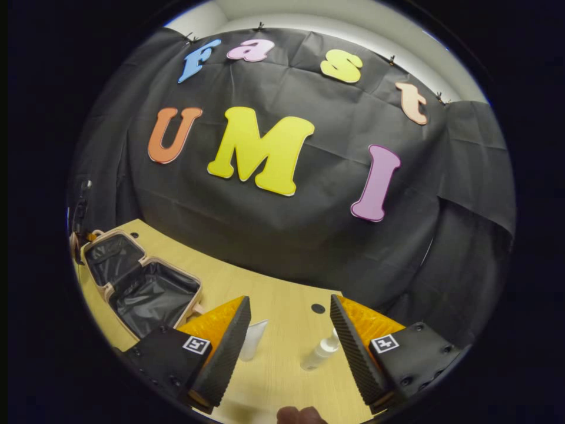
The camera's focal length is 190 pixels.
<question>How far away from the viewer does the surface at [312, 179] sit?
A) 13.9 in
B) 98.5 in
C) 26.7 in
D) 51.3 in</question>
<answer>C)</answer>
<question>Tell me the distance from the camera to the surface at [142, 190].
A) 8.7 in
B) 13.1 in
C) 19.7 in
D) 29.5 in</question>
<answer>D)</answer>
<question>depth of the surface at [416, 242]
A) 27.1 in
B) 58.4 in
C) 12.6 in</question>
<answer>A)</answer>
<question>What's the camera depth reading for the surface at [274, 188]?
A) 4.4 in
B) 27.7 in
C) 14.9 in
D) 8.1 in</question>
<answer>B)</answer>
